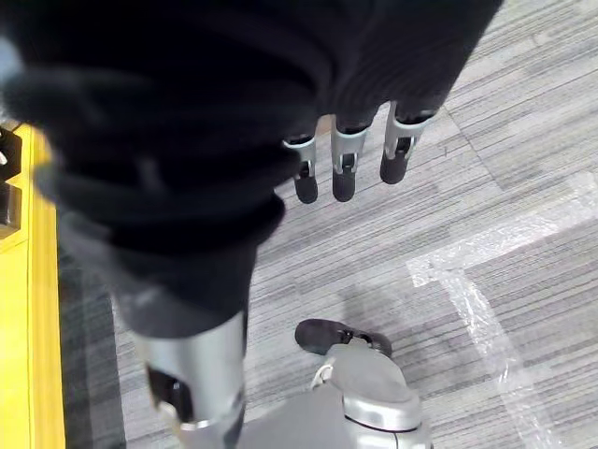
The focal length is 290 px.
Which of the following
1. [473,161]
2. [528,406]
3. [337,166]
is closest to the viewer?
[337,166]

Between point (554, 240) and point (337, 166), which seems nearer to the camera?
point (337, 166)

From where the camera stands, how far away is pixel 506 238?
1.849 ft

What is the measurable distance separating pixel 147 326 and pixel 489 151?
2.448 feet

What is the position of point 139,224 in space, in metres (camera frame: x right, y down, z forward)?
(-0.028, -0.003, 0.056)

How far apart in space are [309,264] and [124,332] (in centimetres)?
45.4

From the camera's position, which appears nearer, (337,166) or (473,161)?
(337,166)

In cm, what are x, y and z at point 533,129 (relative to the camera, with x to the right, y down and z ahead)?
(51.5, -22.6, 60.6)

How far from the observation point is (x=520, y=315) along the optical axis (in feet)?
1.710

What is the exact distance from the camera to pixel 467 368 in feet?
1.707

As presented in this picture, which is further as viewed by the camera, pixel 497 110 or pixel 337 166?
pixel 497 110

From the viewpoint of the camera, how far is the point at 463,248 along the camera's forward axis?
1.900ft

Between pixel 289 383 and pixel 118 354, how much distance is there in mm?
396

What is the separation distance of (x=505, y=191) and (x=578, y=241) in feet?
0.490

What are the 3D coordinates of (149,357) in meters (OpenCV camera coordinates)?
(-0.034, 0.030, 0.074)

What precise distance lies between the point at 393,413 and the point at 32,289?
0.615 metres

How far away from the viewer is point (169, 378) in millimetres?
78

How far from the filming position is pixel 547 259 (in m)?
0.535

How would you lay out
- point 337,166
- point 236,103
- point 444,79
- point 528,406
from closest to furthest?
1. point 236,103
2. point 444,79
3. point 337,166
4. point 528,406

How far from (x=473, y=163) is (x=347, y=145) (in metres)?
0.602

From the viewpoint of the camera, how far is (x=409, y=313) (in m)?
0.569

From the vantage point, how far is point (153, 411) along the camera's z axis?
2.019ft

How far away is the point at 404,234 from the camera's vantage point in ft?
2.031
